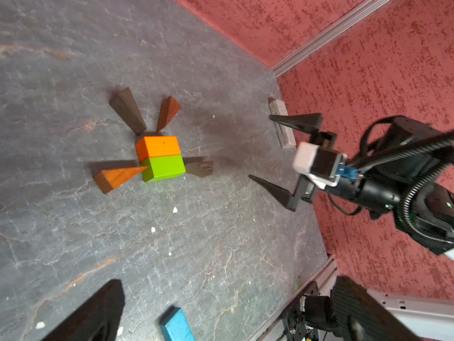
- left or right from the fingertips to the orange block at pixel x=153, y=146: left
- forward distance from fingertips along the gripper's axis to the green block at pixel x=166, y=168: 9.2 inches
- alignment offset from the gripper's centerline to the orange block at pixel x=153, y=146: left: 4.5 inches and down: 1.4 inches
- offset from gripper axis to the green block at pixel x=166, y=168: left: 3.8 inches and down: 2.6 inches
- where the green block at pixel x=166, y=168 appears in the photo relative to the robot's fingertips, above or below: above
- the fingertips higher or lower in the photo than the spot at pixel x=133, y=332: higher
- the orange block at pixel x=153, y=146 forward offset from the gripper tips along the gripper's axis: 9.6 inches
